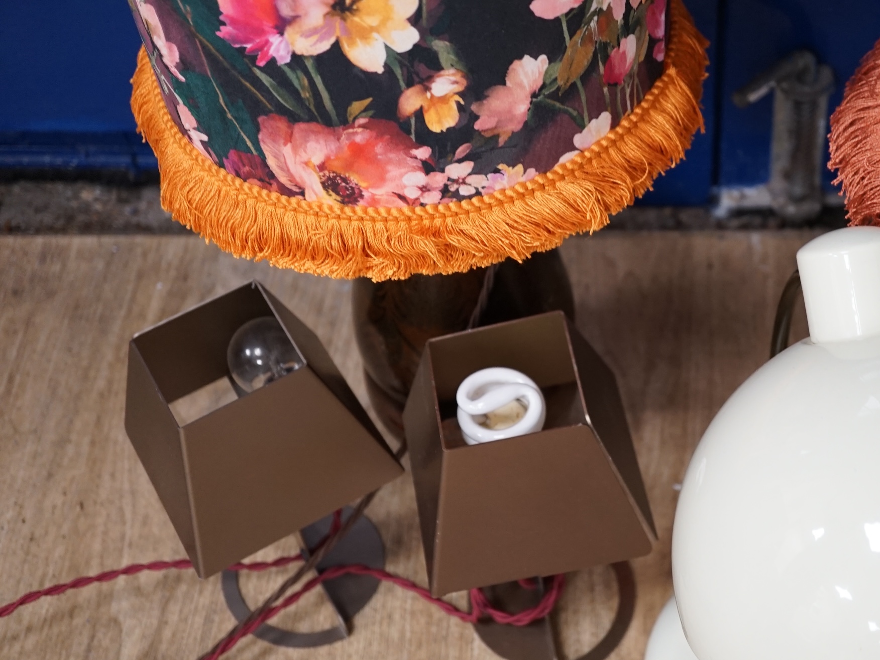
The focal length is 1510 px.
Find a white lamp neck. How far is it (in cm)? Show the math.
Pixel: (855, 285)
Edges: (844, 228), (867, 336)
Size in the image = √((867 - 844)² + (336 - 228)²) = 110 px
Real size ≈ 6.0 cm
Distance from the camera = focal length × real size / size in the image = 1510 × 6.0 / 110 = 82.4 cm
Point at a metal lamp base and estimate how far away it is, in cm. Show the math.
Pixel: (333, 588)
Edges: (252, 633), (382, 540)
Size in the image = √((382 - 252)² + (633 - 540)²) = 160 px
Real size ≈ 12.4 cm
Distance from the camera = focal length × real size / size in the image = 1510 × 12.4 / 160 = 117.0 cm
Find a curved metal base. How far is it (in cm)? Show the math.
Pixel: (542, 630)
Edges: (479, 637), (631, 618)
Size in the image = √((631 - 479)² + (637 - 618)²) = 153 px
Real size ≈ 11.4 cm
Distance from the camera = focal length × real size / size in the image = 1510 × 11.4 / 153 = 112.5 cm
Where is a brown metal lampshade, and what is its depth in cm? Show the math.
Pixel: (247, 434)
Edges: (146, 330), (324, 515)
Size in the image = √((324 - 146)² + (515 - 330)²) = 257 px
Real size ≈ 16.6 cm
Distance from the camera = focal length × real size / size in the image = 1510 × 16.6 / 257 = 97.5 cm
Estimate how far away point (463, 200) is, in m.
0.900
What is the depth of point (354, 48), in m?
0.813
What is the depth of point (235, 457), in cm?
94.5
